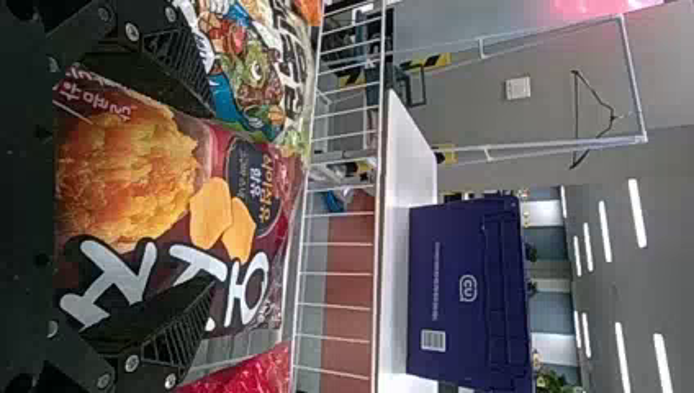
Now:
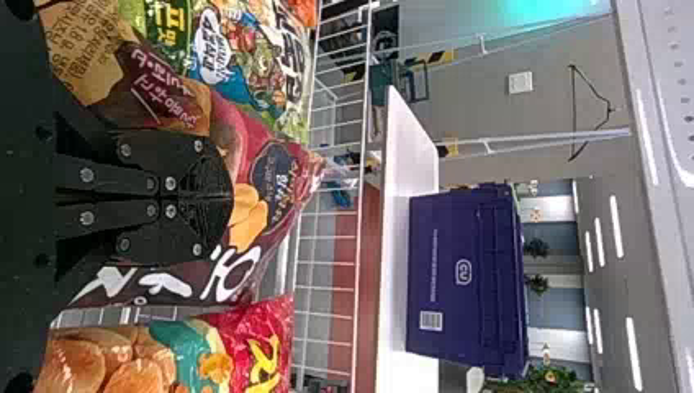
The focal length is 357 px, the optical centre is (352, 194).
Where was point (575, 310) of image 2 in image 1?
[563, 314]
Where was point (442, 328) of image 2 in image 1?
[446, 349]
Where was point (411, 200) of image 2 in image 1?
[411, 212]
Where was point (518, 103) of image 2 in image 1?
[516, 110]
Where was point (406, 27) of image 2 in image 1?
[403, 29]
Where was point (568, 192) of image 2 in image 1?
[557, 197]
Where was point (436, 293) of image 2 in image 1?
[438, 311]
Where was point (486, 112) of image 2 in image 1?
[484, 117]
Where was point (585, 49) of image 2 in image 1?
[585, 56]
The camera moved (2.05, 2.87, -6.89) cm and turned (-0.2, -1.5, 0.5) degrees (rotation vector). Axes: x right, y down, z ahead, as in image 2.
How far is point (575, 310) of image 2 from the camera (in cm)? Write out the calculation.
Same point in image 1: (563, 314)
Lens distortion: small
With the camera's turn undone = (563, 314) rotated by (0.2, 1.5, -0.5) degrees = (577, 313)
Shift in y = 313 - 310 = 3 px, too small to triangulate
Estimated depth ≈ 863.5 cm
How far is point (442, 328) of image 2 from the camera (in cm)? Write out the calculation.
Same point in image 1: (446, 349)
Lens distortion: small
With the camera's turn undone = (446, 349) rotated by (0.2, 1.5, -0.5) degrees = (457, 348)
Shift in y = 348 - 328 = 20 px
Pixels from centre = 348 - 194 = 154 px
Depth = (focal length * move down - pixels from centre * move ahead) / shift = (357 * 2.87 - 154 * (-6.89)) / 20 = (1024.59 - (-1061.06)) / 20 = 2085.65 / 20 = 104.3 cm
